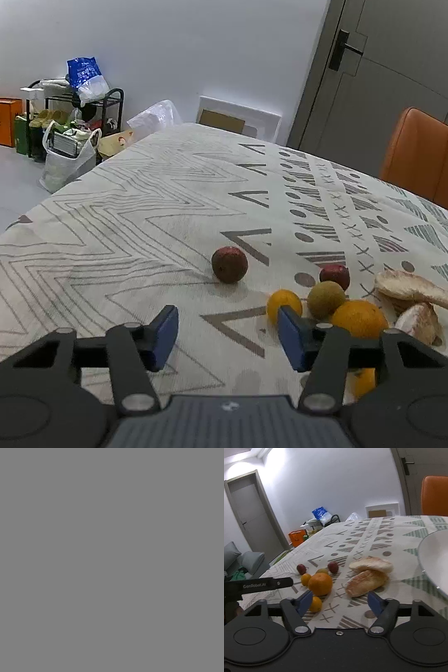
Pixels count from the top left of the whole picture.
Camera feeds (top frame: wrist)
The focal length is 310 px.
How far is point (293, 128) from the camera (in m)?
1.618
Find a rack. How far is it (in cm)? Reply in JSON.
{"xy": [114, 102], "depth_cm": 158.3}
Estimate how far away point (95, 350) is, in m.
0.086
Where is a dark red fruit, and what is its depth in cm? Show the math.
Position in the image: (229, 264)
Edge pixels: (229, 246), (229, 284)
Apparent size = 284 - 246 = 38 px
Actual size ~ 2.7 cm
Depth = focal length * actual size / apparent size = 310 * 2.7 / 38 = 22.0 cm
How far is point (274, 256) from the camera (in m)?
0.252
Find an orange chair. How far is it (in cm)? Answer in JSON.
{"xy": [440, 169], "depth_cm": 71.1}
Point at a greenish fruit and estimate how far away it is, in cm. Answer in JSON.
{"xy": [326, 299], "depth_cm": 20.4}
